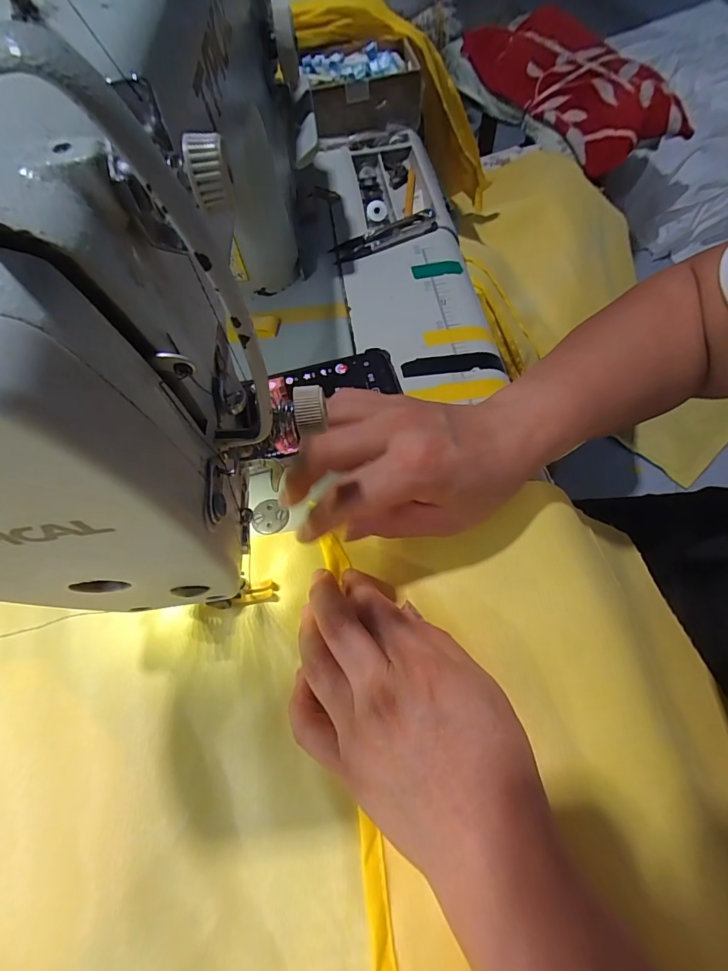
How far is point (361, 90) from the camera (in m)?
0.490
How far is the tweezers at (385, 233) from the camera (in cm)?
41.3
